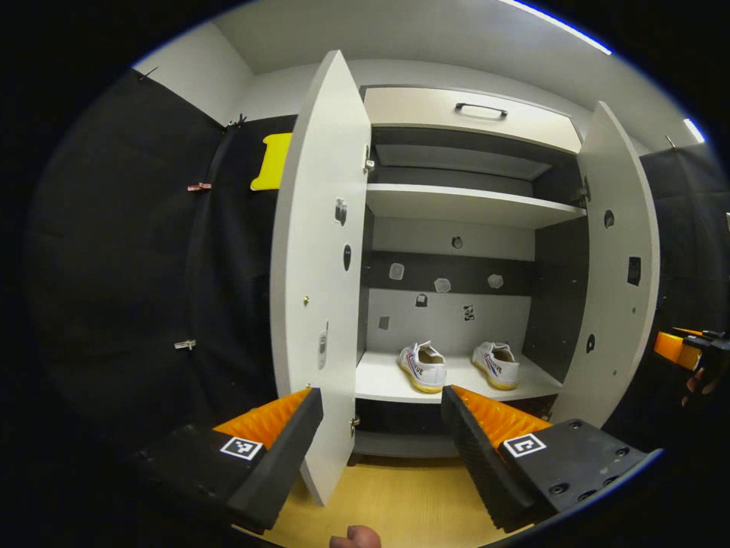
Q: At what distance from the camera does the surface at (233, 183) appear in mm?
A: about 859 millimeters
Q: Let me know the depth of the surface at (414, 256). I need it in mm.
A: about 664 millimeters
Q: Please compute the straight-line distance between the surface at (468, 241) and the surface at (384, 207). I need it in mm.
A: about 267 millimeters
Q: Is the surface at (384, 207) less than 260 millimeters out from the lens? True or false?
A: false
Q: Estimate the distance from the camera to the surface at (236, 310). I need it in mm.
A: about 853 millimeters
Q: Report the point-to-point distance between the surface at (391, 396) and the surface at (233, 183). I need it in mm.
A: about 1038 millimeters
